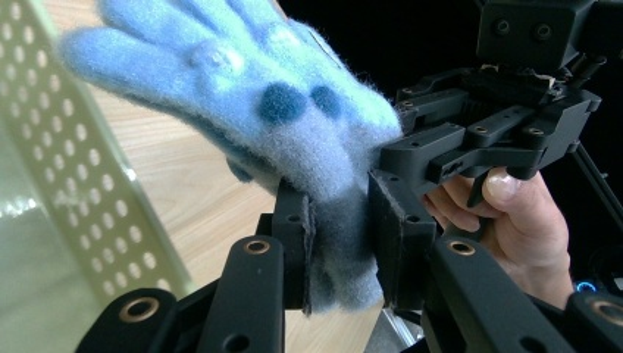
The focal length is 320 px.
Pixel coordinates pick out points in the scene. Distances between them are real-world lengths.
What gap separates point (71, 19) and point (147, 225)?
23.5cm

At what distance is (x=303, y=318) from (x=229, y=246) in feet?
0.329

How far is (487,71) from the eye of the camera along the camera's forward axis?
0.587 ft

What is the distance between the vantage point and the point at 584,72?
0.551 feet

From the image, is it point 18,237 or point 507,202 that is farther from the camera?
point 18,237

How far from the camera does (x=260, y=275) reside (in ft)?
0.192

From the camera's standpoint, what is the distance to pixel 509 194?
15.5cm

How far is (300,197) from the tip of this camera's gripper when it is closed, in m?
0.032

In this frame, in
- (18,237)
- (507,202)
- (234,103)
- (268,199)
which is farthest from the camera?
(268,199)

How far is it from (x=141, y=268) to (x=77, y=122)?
0.273ft

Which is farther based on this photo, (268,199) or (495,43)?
(268,199)

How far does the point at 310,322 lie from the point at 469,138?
0.804 ft

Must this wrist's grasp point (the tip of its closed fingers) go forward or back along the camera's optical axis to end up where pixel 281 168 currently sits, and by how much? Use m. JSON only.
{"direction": "back", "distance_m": 0.026}

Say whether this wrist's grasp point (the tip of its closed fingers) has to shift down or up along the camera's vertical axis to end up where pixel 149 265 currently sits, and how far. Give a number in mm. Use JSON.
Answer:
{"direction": "down", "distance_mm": 38}

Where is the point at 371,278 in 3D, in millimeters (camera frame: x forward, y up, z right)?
(92, -29, 17)

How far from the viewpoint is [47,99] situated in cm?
17.3

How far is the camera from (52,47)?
0.163m

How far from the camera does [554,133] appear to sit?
137mm

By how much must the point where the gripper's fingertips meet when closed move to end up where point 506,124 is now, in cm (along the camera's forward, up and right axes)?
(2.5, 3.0, 7.5)

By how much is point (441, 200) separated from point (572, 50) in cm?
9.9

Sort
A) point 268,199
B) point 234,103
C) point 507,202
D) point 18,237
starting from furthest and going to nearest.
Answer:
point 268,199, point 18,237, point 507,202, point 234,103

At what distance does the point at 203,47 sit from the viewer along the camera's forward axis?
0.267 feet

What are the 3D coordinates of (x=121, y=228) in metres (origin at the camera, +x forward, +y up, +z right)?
(0.166, -0.027, -0.100)

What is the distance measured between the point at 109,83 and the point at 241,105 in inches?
1.23

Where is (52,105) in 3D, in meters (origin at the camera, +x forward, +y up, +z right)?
(0.172, 0.039, -0.141)

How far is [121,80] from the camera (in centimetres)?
7.5
